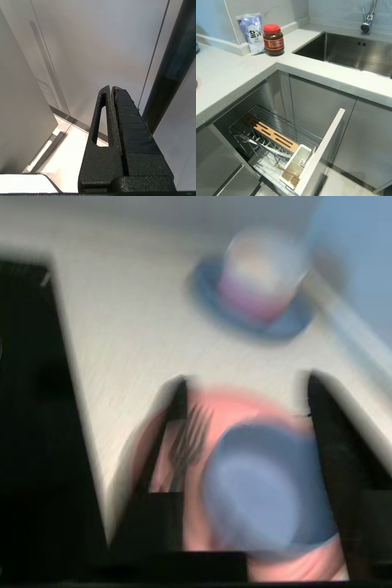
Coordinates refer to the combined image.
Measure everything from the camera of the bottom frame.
The spot at [122, 467] is at a depth of 297 mm.
The estimated depth of the plate at [231, 405] from the camera is 372 mm.
Checking the spot at [261, 410] against the spot at [389, 402], the farther from the camera turns out to be the spot at [389, 402].
The distance between the lens and the spot at [114, 495] is 279 mm.
Going straight from the plate at [231, 405] to the spot at [226, 328] covers 151 mm.
Seen from the camera, the spot at [226, 328] lies at a depth of 484 mm.
Straight-line distance, the spot at [114, 495] to the spot at [261, 410]: 183 mm.
